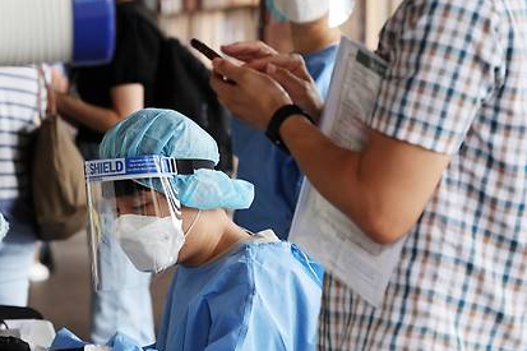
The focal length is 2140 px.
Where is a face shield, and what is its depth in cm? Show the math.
Pixel: (134, 215)
Edge pixels: (112, 289), (151, 156)
Apparent size = √((151 − 112)² + (289 − 156)²) = 139 px
Physical size ≈ 21.6 cm
Depth = focal length × physical size ÷ apparent size = 2140 × 21.6 ÷ 139 = 332.5 cm
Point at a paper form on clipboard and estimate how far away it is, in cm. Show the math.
Pixel: (320, 212)
Edge pixels: (346, 283), (348, 41)
Apparent size = √((348 − 346)² + (283 − 41)²) = 242 px
Physical size ≈ 30.8 cm
Depth = focal length × physical size ÷ apparent size = 2140 × 30.8 ÷ 242 = 272.4 cm
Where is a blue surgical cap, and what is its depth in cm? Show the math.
Pixel: (179, 147)
Edge pixels: (123, 120), (250, 203)
Apparent size = √((250 − 123)² + (203 − 120)²) = 152 px
Physical size ≈ 23.9 cm
Depth = focal length × physical size ÷ apparent size = 2140 × 23.9 ÷ 152 = 336.5 cm
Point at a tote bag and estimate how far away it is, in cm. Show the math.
Pixel: (56, 175)
Edge pixels: (41, 69), (63, 239)
Apparent size = √((63 − 41)² + (239 − 69)²) = 171 px
Physical size ≈ 36.6 cm
Depth = focal length × physical size ÷ apparent size = 2140 × 36.6 ÷ 171 = 458.0 cm
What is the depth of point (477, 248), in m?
2.661
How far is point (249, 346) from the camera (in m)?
3.109
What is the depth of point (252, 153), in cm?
425.8
